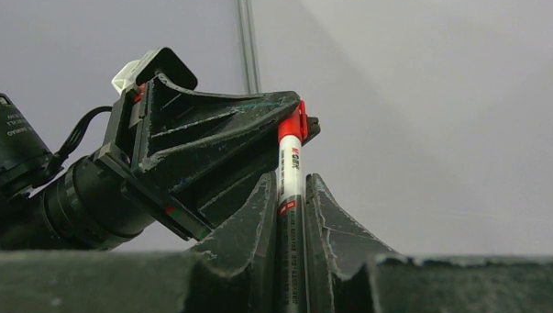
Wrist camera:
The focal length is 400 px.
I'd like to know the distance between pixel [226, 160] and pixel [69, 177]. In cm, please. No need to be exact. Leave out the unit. 11
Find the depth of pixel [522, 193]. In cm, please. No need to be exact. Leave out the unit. 66
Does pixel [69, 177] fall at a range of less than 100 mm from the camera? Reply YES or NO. NO.
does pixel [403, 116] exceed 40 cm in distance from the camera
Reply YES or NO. YES.
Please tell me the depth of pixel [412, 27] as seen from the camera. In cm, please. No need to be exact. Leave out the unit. 71
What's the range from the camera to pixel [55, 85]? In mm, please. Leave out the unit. 678
